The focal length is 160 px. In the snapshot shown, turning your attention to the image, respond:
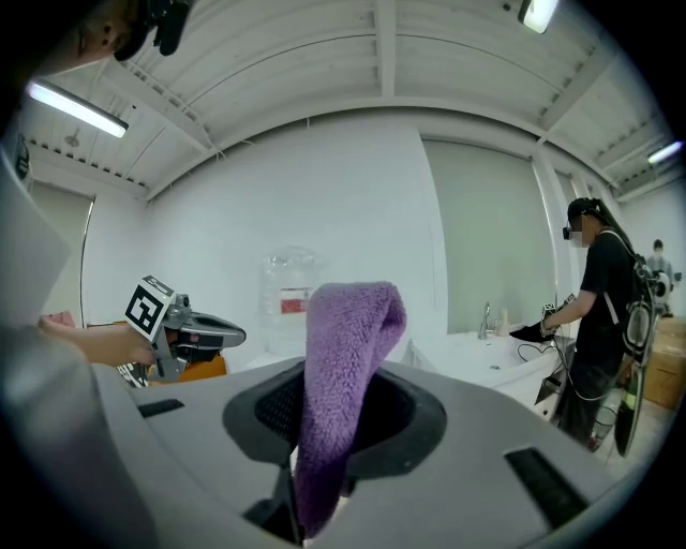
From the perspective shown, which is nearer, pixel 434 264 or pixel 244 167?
pixel 434 264

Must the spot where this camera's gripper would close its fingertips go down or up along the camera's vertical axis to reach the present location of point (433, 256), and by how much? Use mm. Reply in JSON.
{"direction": "up", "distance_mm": 178}

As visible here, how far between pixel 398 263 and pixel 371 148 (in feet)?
3.155

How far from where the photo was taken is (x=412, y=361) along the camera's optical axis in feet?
3.074

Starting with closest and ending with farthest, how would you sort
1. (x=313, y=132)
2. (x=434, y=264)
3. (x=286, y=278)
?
(x=286, y=278)
(x=434, y=264)
(x=313, y=132)

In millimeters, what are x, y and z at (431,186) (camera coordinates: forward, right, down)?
(1011, 648, -657)

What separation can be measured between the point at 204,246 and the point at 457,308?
234.9 cm

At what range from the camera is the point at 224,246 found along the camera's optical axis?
1.293 m

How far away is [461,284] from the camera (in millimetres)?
1050

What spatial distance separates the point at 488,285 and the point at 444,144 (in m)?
1.352

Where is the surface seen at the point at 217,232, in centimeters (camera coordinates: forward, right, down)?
(132.6, -122.8, -42.7)

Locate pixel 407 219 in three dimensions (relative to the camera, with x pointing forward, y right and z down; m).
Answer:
(1.027, 0.443, -0.385)

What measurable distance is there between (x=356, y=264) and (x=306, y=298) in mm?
505

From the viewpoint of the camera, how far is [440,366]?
626 millimetres

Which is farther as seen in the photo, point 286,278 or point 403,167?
point 403,167

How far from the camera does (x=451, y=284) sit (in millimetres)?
1059

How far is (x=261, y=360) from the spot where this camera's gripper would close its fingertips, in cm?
75.9

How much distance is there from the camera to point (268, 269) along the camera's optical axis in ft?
2.153

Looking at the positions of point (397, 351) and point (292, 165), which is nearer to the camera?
point (397, 351)

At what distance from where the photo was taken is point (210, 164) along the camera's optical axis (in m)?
1.458

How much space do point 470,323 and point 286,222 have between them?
1604 mm

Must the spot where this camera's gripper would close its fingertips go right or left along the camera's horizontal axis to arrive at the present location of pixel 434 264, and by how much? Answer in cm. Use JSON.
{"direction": "right", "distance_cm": 61.0}

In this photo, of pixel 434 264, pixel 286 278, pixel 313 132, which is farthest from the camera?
pixel 313 132

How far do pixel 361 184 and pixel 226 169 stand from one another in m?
1.541

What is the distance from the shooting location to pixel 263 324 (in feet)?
2.170

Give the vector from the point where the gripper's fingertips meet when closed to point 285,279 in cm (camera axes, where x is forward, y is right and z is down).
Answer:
(54.3, -22.9, -3.8)

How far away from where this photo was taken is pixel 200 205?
141.6cm
